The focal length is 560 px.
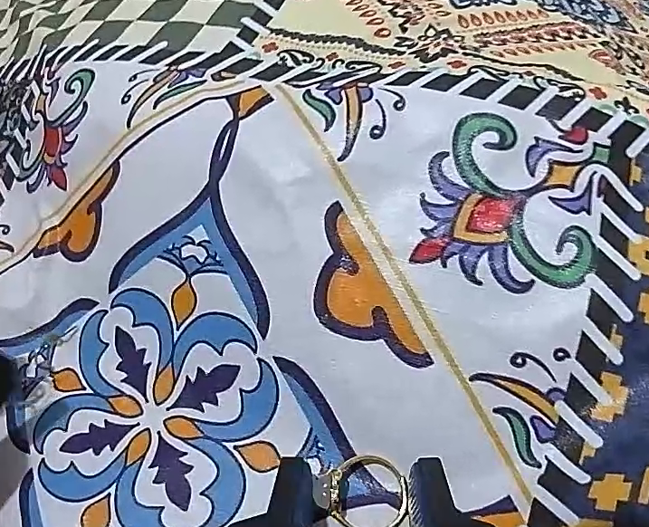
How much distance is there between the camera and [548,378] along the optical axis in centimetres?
11.6

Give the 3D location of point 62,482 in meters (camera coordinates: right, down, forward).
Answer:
(-0.069, 0.054, 0.126)

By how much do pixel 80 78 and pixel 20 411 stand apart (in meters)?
0.109

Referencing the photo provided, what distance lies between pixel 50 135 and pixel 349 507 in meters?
0.152

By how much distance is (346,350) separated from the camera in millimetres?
129

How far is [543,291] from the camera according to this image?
0.398ft

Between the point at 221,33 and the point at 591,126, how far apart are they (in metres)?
0.117

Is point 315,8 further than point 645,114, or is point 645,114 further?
point 315,8

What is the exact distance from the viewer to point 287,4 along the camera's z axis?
0.177 meters

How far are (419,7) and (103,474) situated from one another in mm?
170

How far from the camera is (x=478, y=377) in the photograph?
0.120 meters

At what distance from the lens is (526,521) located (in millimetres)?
102

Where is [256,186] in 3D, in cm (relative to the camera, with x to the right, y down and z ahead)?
(-1.7, -2.0, 14.2)

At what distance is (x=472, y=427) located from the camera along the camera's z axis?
0.116 metres

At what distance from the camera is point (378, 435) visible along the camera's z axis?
0.121m

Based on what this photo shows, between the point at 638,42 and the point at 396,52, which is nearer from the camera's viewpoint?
the point at 396,52

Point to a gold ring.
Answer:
[366,493]

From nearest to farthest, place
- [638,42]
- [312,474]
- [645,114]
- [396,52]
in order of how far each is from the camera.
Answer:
[312,474], [645,114], [396,52], [638,42]
